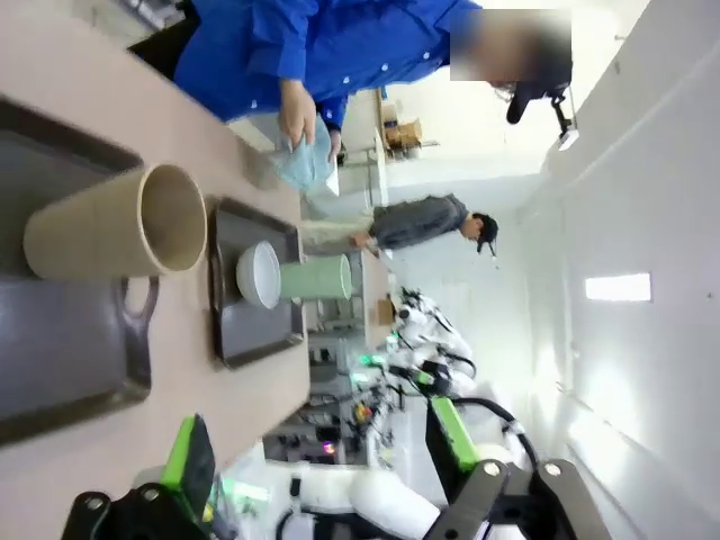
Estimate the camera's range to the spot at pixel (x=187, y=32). 68 cm
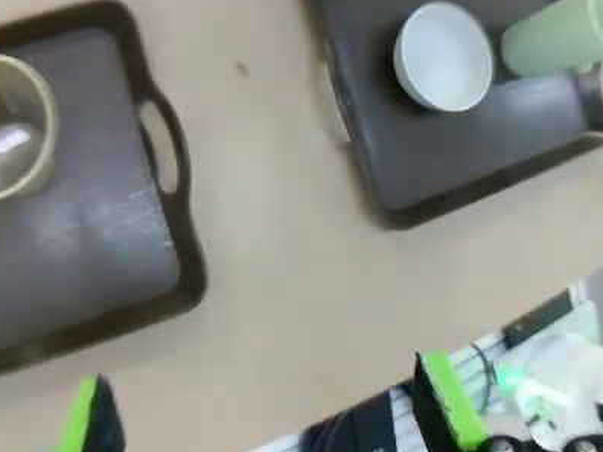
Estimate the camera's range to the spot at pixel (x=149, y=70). 46 cm
